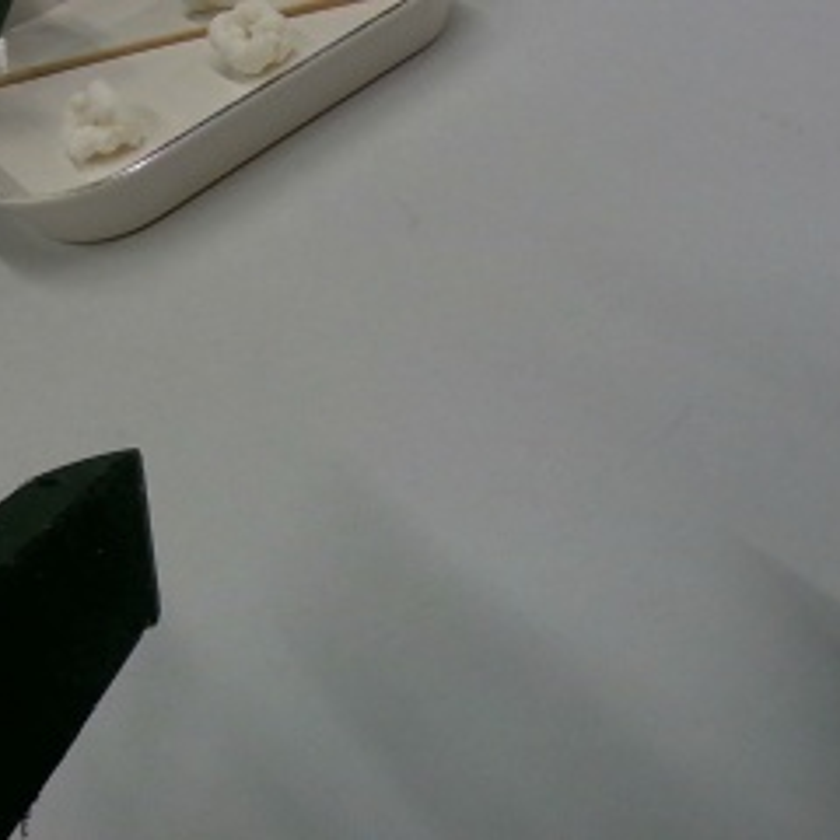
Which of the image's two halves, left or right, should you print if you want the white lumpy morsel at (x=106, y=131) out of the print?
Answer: Right
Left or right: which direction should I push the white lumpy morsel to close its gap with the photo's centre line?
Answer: Right
